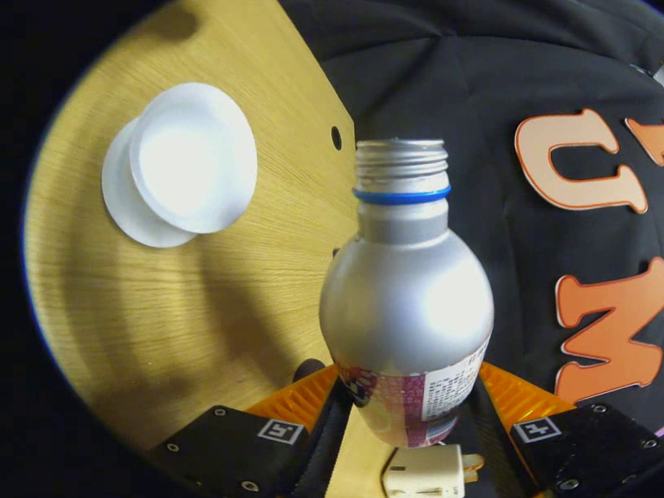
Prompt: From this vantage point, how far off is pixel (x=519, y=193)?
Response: Approximately 40.0 cm

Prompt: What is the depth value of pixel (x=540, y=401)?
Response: Approximately 6.5 cm

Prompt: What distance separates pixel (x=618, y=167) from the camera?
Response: Approximately 27.7 cm

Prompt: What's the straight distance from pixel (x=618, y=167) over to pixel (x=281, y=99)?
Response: Approximately 69.6 cm

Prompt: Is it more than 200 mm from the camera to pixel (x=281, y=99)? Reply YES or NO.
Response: YES

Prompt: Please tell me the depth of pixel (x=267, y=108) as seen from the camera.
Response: Approximately 29.9 cm

